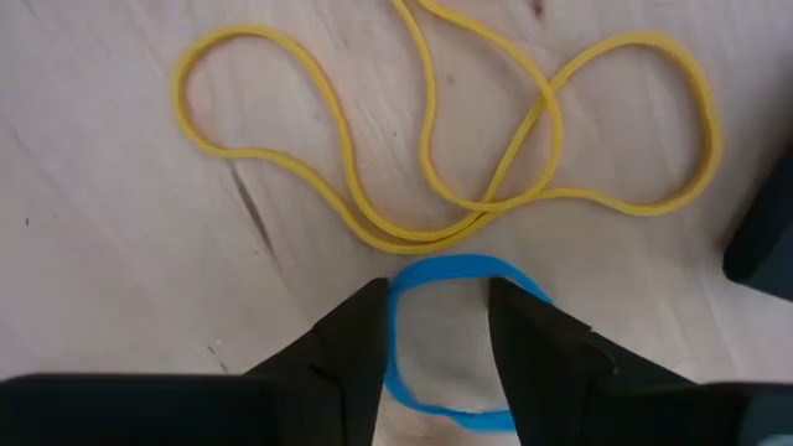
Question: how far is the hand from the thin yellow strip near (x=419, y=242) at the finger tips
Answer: 1.6 centimetres

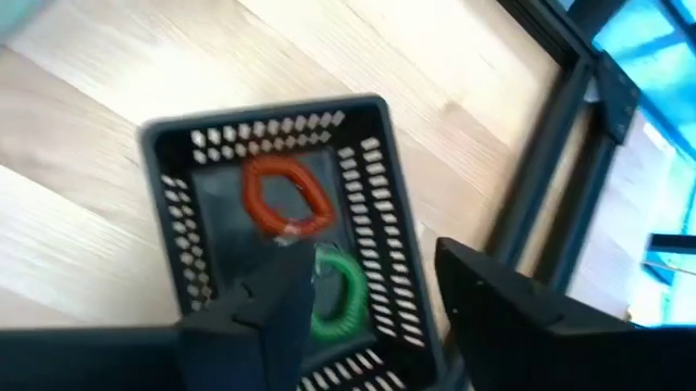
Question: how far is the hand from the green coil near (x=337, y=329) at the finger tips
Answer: 11.5 centimetres

